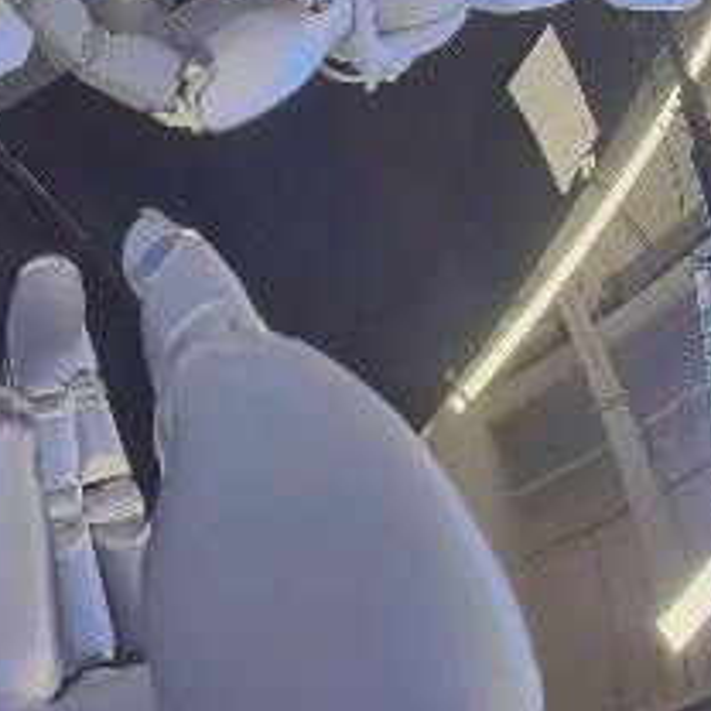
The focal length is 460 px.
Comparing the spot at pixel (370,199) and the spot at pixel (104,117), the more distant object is the spot at pixel (370,199).
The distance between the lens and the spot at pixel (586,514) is 273.0 cm.
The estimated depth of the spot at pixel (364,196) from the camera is 102.2 cm.
